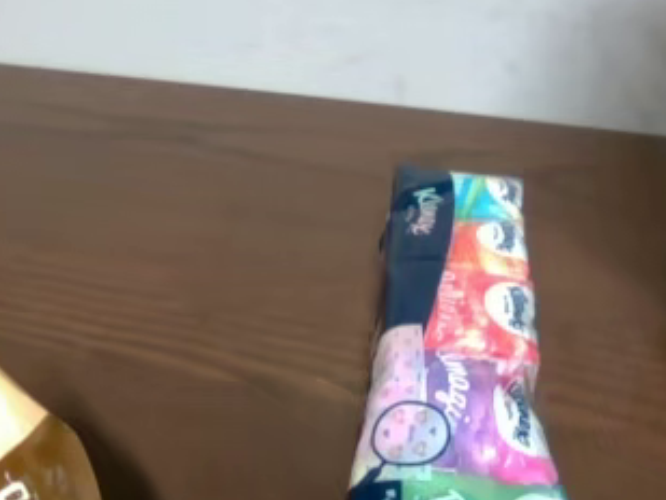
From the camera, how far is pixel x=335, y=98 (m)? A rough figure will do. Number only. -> 0.63
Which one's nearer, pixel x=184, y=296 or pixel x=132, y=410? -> pixel x=132, y=410
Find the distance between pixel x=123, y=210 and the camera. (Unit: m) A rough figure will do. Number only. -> 0.46
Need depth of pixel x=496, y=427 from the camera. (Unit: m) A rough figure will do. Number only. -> 0.24
